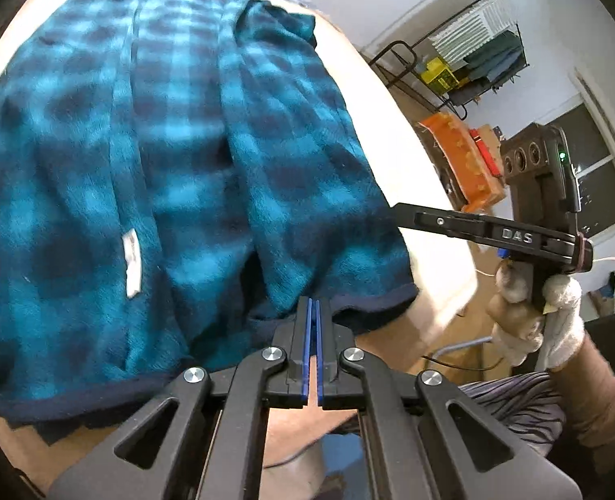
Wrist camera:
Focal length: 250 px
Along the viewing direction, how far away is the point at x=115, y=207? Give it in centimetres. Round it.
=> Roughly 10cm
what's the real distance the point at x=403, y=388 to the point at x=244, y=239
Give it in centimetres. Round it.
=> Roughly 12cm
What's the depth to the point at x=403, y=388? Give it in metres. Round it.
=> Roughly 0.07m
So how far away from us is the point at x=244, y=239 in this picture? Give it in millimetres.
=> Roughly 151mm
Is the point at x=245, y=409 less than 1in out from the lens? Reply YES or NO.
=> NO
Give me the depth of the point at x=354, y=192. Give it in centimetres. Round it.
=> Roughly 19cm
